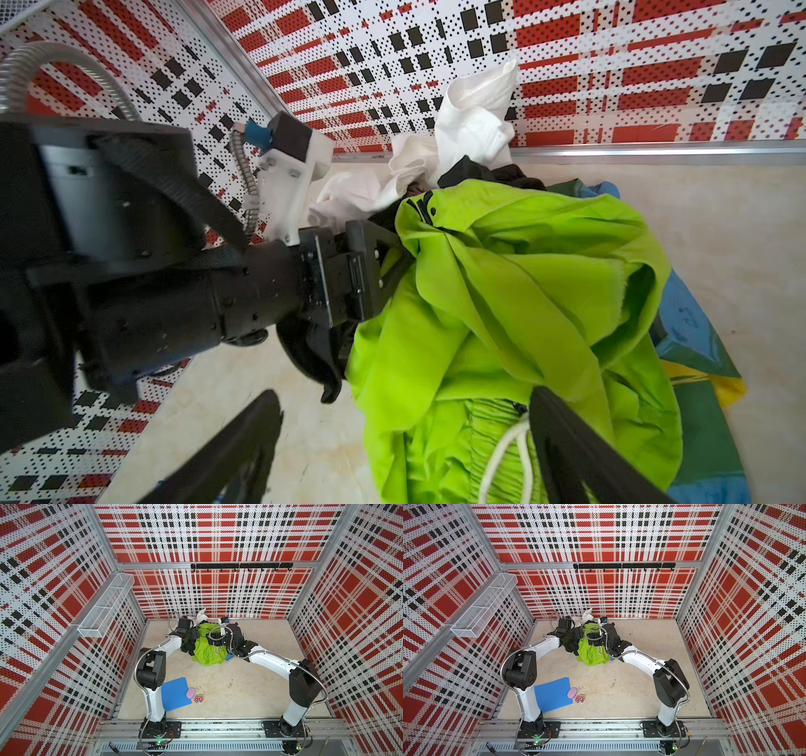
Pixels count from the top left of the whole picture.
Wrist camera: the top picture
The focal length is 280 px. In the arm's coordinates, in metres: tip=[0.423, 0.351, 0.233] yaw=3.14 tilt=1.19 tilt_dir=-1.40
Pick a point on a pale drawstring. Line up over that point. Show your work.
Pale drawstring: pixel (496, 455)
Going straight down, the gripper lands at: (483, 451)
Gap right in the image ≈ 0.008 m
Gap up in the image ≈ -0.002 m
Image right, in the arm's axes = (cos(yaw), sin(yaw)) = (cos(3.14), sin(3.14)) = (-1.000, 0.002)
Image up, in the arm's axes = (-sin(yaw), cos(yaw)) = (-0.002, -1.000)
Move = gap right × image right + gap up × image up = 0.008 × (-1.000, 0.002) + (-0.002) × (-0.002, -1.000) = (-0.008, 0.002) m
Target = tip + move = (0.423, 0.351) + (-0.008, 0.002) = (0.415, 0.353) m
Length of the move = √((-0.008)² + 0.002²) = 0.008 m
Already lined up (within 0.02 m)? 0.008 < 0.02, so yes
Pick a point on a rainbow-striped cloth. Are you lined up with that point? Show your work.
Rainbow-striped cloth: pixel (689, 340)
Going straight down, the gripper lands at: (483, 451)
Gap right in the image ≈ 0.164 m
Gap up in the image ≈ 0.065 m
Image right, in the arm's axes = (cos(yaw), sin(yaw)) = (cos(3.14), sin(3.14)) = (-1.000, 0.002)
Image up, in the arm's axes = (-sin(yaw), cos(yaw)) = (-0.002, -1.000)
Move = gap right × image right + gap up × image up = 0.164 × (-1.000, 0.002) + 0.065 × (-0.002, -1.000) = (-0.164, -0.065) m
Target = tip + move = (0.423, 0.351) + (-0.164, -0.065) = (0.259, 0.286) m
Length of the move = √((-0.164)² + (-0.065)²) = 0.176 m
Lined up (within 0.02 m)? 0.176 ≥ 0.02, so no
